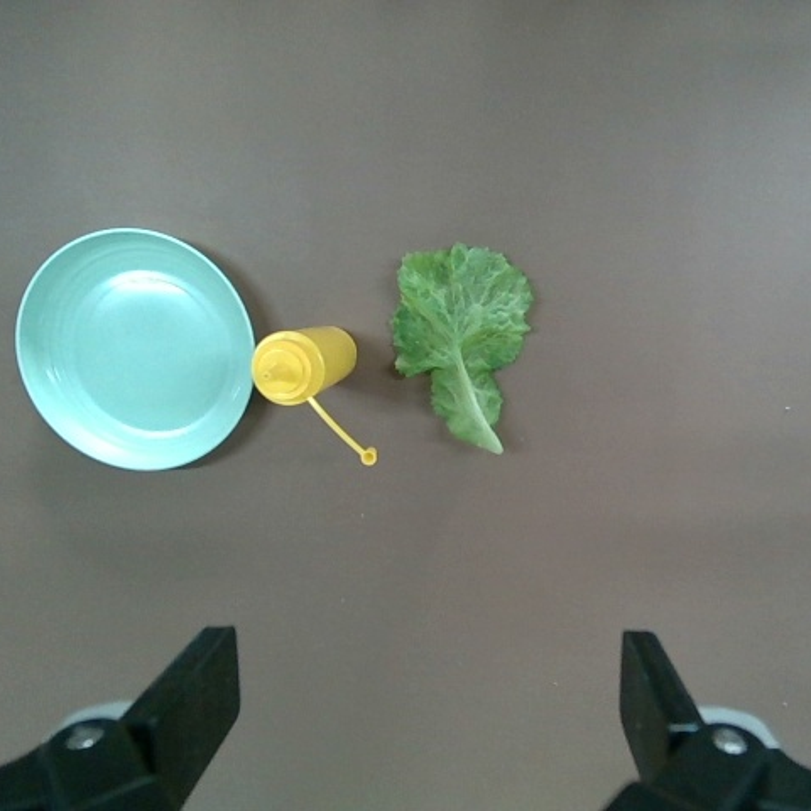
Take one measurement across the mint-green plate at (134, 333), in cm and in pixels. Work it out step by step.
True size ≈ 19.8 cm
Edges: (134, 228), (134, 468)
Size in pixels = 468 - 228 = 240 px
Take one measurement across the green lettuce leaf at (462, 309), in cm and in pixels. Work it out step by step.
True size ≈ 13.8 cm
Edges: (439, 412), (476, 247)
Size in pixels = √((476 - 439)² + (412 - 247)²) = 169 px
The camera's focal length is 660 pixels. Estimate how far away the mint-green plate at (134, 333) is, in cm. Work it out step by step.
Distance from the camera = focal length × true size / size in pixels = 660 × 19.8 / 240 = 54.5 cm
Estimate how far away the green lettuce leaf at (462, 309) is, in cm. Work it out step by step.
Distance from the camera = focal length × true size / size in pixels = 660 × 13.8 / 169 = 53.9 cm
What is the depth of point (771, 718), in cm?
60.5
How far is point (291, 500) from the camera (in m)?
0.578
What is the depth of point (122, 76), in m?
0.522
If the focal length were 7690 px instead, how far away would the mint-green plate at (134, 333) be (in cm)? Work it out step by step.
Distance from the camera = focal length × true size / size in pixels = 7690 × 19.8 / 240 = 634.4 cm
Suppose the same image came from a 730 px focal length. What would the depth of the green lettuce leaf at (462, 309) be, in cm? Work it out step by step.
Distance from the camera = focal length × true size / size in pixels = 730 × 13.8 / 169 = 59.6 cm
